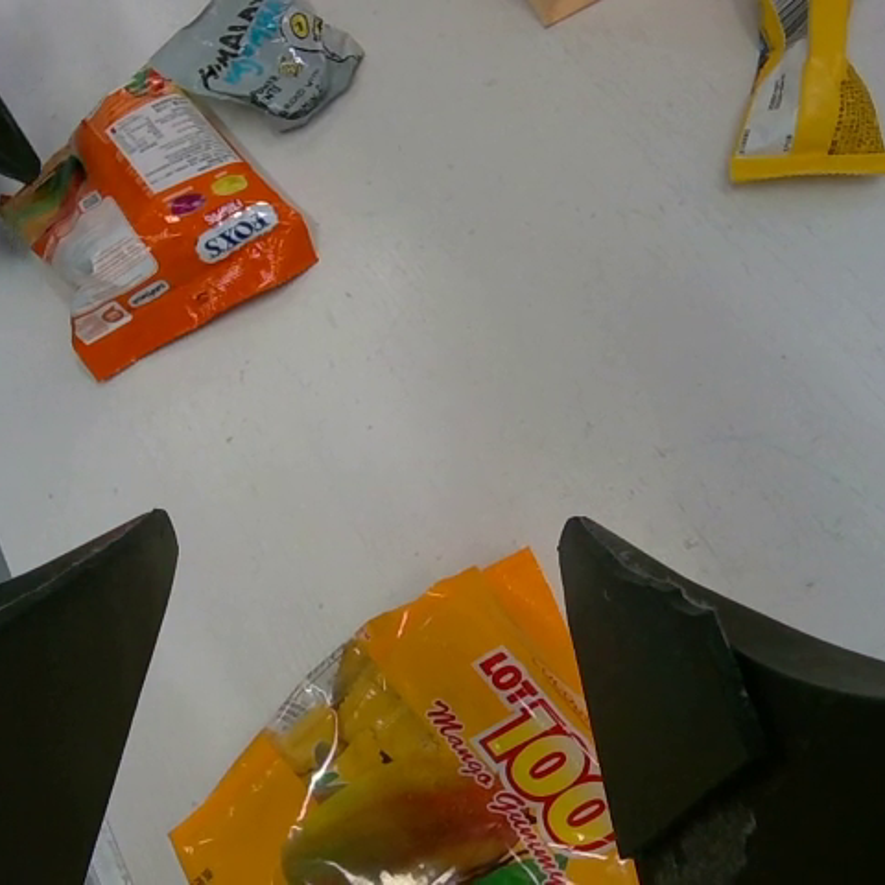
**The yellow chip bag at (812, 124) — depth, in m? Answer in a sentence.**
Seen from the camera, the yellow chip bag at (812, 124) lies at a depth of 0.314 metres.

**How far ahead, along the approach direction, is the packet at (165, 231) from the gripper fingers, in m? Answer in a sentence.**
The approach-axis offset between the TCP and the packet at (165, 231) is 0.231 metres.

**The yellow chip bag at (812, 124) sits on which side of the fingers, left or right? Answer in a sentence.**
In the photo, the yellow chip bag at (812, 124) is found to the right of the gripper.

**Does the packet at (165, 231) appear on the left or right relative to the tool tip? Answer in a sentence.**
Compared with the jaws, the packet at (165, 231) is off to the left.

